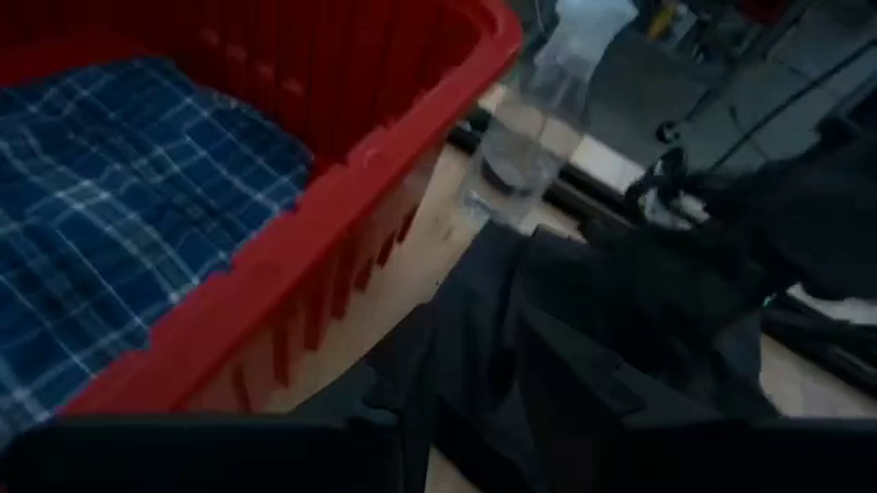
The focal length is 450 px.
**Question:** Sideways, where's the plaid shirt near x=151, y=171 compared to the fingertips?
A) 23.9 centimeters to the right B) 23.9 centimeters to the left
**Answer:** B

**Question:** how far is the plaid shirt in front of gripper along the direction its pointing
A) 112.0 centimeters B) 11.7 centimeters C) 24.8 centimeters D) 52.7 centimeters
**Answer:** C

